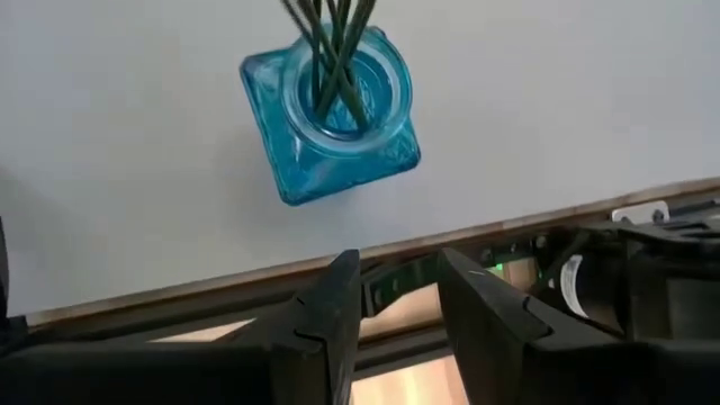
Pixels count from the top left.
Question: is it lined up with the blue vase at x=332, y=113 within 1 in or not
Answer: No

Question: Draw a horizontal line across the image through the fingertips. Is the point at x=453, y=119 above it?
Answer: Yes.

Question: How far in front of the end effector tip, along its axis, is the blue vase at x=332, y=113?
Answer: 5.4 cm forward.

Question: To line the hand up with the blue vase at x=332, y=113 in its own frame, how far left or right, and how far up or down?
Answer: 2.4 cm left, 3.9 cm up.

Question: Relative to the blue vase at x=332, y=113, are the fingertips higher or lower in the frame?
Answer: Lower.

